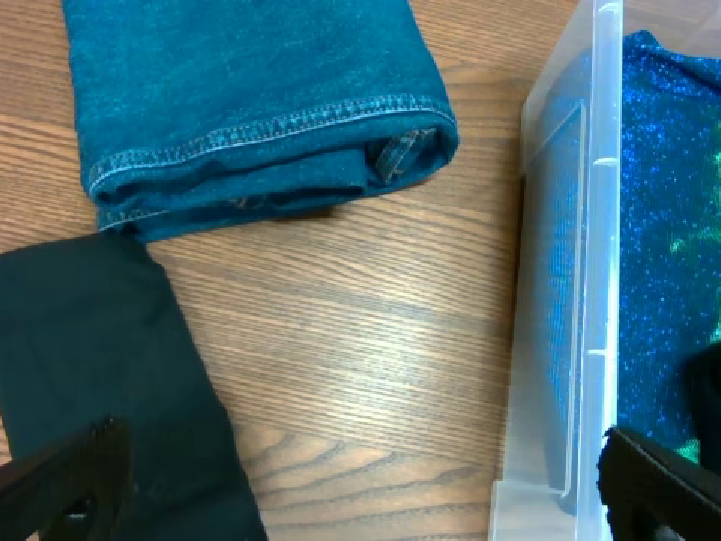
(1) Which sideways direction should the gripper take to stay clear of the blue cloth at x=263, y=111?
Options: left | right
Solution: right
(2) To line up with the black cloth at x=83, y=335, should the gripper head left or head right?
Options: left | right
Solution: left
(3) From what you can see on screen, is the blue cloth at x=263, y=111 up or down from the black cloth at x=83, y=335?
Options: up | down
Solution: up
